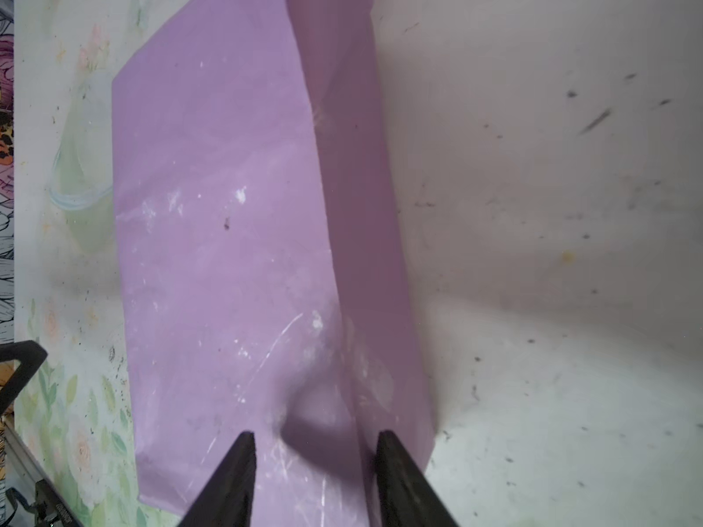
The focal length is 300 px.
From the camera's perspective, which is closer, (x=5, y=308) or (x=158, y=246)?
(x=158, y=246)

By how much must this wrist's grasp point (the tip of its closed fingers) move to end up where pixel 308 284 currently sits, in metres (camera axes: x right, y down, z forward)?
(-0.002, -0.048, 0.006)

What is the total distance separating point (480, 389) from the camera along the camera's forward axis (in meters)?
0.147

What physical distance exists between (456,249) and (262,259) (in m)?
0.096

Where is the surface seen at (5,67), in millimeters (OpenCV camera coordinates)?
(-616, -329, 470)

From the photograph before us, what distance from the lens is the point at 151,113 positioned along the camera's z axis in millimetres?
135

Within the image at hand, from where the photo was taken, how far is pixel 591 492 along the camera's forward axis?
13.0 cm

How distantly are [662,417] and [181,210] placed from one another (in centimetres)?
20.6

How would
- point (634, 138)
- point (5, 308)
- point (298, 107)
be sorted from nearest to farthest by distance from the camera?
point (298, 107), point (634, 138), point (5, 308)

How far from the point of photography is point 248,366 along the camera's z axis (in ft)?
0.350

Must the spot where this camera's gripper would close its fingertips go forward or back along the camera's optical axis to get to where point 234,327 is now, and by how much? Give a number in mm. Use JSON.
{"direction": "forward", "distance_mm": 20}

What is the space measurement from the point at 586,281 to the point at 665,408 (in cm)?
4.9

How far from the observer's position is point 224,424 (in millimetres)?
112

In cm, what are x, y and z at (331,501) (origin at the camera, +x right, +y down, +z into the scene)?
(-0.6, 7.0, 9.0)

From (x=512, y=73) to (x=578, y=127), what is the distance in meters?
0.036

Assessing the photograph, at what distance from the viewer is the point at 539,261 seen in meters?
0.139

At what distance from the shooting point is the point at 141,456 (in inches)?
5.40

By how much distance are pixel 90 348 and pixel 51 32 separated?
0.404 meters

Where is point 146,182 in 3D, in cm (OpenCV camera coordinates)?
(-10.2, -3.7, 13.7)

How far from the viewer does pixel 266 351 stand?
103mm

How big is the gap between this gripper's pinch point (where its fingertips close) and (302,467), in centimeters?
1.1

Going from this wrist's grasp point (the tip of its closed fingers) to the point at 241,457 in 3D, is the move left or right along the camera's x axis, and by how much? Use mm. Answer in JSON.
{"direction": "left", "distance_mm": 17}

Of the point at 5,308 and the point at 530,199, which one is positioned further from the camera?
the point at 5,308

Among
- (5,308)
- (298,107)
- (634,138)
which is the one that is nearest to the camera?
(298,107)

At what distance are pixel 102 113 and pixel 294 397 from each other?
392 mm

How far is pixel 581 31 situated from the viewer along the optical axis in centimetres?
13.6

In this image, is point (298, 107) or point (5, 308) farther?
point (5, 308)
